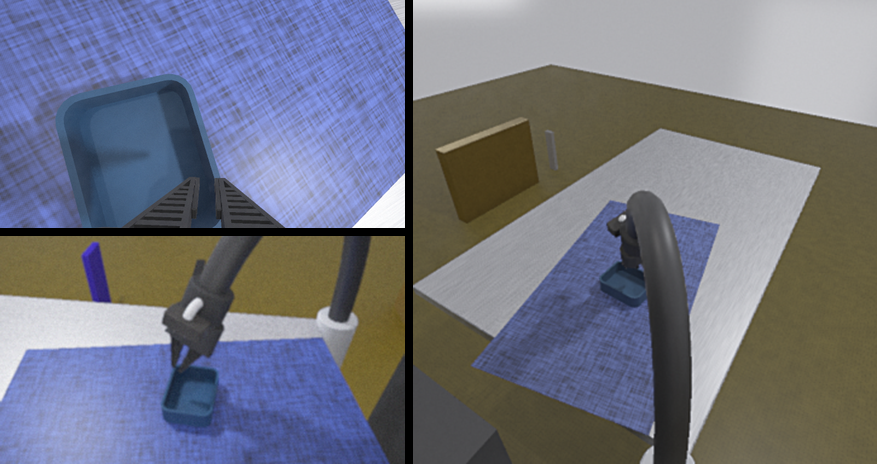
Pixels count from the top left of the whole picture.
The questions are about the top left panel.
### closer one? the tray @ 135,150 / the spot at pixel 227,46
the tray @ 135,150

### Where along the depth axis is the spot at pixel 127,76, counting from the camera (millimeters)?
approx. 169 mm

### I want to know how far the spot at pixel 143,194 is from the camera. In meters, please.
approx. 0.157 m

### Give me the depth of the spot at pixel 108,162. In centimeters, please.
approx. 15.4 cm

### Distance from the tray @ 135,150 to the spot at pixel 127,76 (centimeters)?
approx. 6.1 cm

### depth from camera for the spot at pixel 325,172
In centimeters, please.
approx. 20.4 cm

